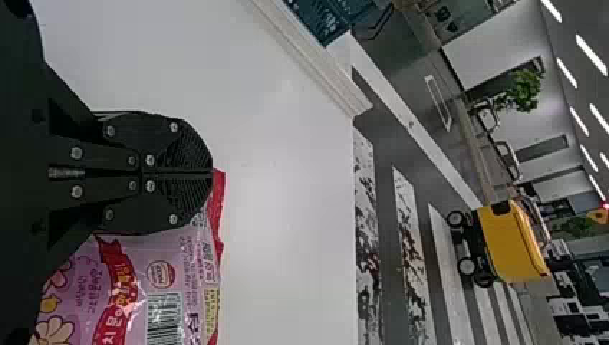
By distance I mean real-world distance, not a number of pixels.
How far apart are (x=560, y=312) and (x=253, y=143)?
29.006 feet

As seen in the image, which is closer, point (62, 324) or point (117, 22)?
point (62, 324)

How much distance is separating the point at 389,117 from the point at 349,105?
9.320 ft

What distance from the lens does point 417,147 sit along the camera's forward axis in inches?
143.25

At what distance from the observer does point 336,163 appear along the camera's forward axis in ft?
1.516

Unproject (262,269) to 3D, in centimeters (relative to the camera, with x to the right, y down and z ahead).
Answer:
(-4.3, 9.0, 28.4)

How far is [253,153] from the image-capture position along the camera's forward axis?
0.332 meters

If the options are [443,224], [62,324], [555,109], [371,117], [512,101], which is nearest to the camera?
[62,324]

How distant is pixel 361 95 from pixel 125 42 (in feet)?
1.207

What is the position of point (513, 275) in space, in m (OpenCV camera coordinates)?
(1.957, 0.999, 2.967)

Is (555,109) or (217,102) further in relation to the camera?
(555,109)

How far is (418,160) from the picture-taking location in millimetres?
3475

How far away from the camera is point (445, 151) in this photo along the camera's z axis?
15.750 feet

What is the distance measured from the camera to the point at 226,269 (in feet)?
0.839

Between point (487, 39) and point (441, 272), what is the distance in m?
8.431

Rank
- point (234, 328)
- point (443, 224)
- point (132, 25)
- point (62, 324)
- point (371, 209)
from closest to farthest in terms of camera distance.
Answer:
point (62, 324), point (234, 328), point (132, 25), point (371, 209), point (443, 224)

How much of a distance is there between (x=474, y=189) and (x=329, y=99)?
228.99 inches

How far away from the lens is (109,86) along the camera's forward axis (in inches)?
9.30

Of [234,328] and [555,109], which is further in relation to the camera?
[555,109]

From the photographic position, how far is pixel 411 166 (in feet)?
10.557

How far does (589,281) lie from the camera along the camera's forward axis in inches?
284.77

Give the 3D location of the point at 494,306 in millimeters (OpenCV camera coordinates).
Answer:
(2220, 1627, 3704)

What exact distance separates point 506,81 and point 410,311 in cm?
914.4
